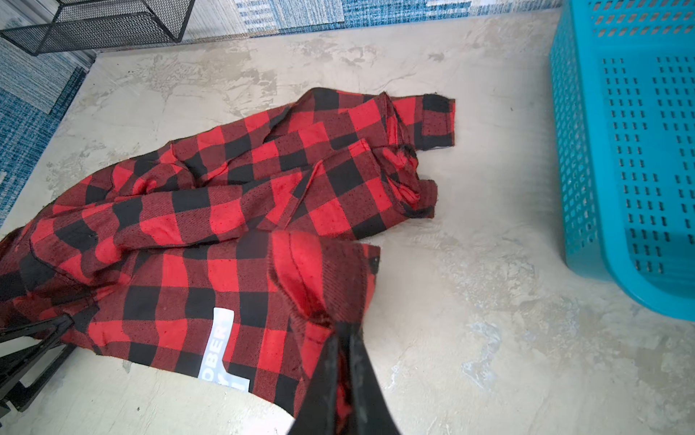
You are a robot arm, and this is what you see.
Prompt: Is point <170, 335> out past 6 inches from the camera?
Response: yes

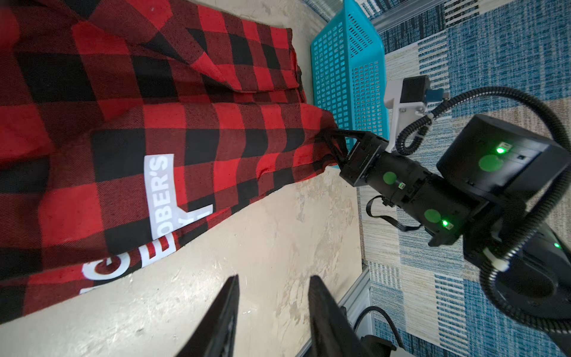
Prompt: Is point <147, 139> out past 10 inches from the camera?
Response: no

